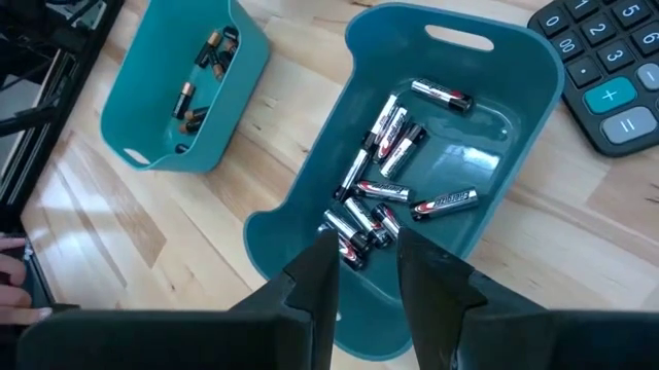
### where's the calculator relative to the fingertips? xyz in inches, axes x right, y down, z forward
(6.1, -4.6, 3.9)

